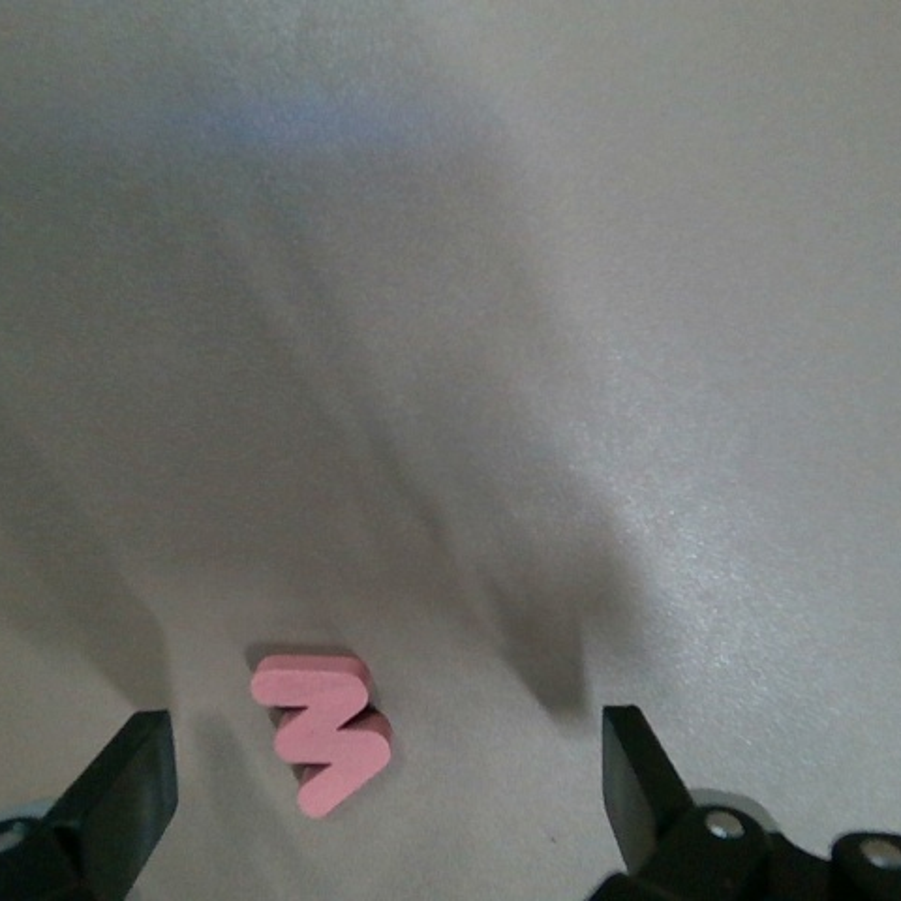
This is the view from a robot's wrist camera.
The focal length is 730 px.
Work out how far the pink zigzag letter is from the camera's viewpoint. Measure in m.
Approximately 0.155 metres
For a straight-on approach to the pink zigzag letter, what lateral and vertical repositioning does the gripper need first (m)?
Left: 0.009 metres / down: 0.004 metres
